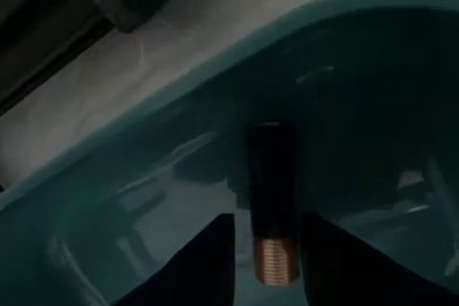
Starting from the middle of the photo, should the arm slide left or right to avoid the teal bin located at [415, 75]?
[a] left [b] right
[a] left
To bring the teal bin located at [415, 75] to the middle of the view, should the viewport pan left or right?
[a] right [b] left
[a] right
